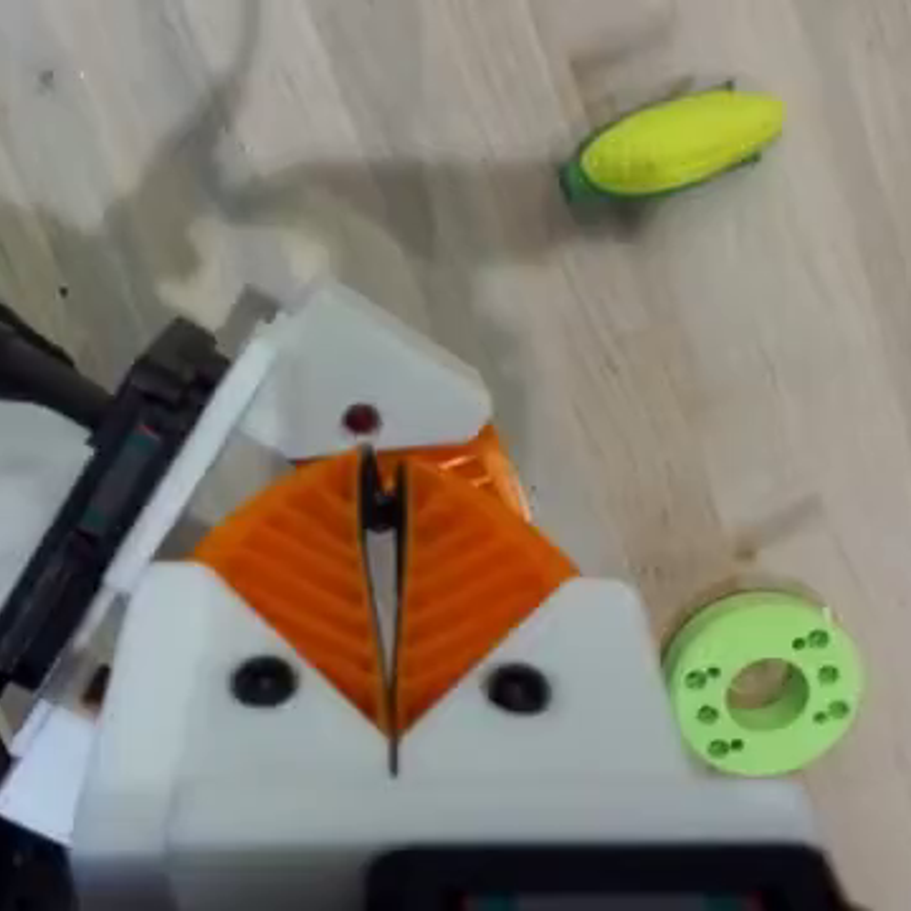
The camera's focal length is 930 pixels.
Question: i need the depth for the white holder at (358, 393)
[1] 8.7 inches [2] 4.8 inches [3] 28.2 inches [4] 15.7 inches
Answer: [1] 8.7 inches

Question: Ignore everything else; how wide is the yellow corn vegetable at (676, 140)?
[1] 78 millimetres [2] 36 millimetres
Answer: [2] 36 millimetres

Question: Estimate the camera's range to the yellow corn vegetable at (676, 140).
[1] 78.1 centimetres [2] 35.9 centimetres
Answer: [2] 35.9 centimetres

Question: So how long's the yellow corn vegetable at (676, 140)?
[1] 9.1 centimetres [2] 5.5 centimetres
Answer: [1] 9.1 centimetres

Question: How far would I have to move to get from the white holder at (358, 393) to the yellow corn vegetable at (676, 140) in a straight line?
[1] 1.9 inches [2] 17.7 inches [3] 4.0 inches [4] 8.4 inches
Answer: [4] 8.4 inches

